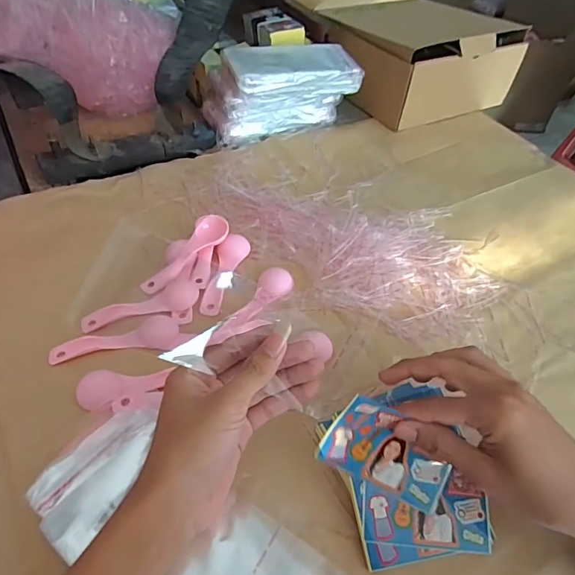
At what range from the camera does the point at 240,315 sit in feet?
1.41

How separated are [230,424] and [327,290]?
0.718 ft

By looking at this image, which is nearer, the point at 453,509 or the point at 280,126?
the point at 453,509

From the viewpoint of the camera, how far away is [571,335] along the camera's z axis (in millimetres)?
439

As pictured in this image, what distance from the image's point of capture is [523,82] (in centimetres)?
232.8

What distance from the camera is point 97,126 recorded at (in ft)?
2.20

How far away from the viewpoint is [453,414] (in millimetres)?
285

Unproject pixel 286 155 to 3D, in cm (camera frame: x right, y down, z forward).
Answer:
(-0.2, -18.9, 63.5)

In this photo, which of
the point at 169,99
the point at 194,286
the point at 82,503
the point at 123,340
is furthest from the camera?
the point at 169,99

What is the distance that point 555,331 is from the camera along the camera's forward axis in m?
0.44

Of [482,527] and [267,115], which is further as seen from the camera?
[267,115]

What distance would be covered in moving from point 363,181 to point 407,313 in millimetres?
232

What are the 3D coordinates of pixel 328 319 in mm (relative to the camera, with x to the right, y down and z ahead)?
(40, 31, 435)

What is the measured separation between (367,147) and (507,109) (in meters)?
2.17

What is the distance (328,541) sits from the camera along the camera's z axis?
30.4cm

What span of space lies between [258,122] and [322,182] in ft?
0.48

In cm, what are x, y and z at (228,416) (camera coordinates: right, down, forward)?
(-3.5, 7.7, 26.0)

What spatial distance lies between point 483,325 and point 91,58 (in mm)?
549

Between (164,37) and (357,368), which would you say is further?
(164,37)

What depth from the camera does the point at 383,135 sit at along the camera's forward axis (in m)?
0.70

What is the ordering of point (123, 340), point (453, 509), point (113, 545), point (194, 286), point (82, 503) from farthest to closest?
point (194, 286)
point (123, 340)
point (453, 509)
point (82, 503)
point (113, 545)

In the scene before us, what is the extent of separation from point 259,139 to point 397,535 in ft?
1.78

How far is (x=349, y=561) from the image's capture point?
0.30 metres
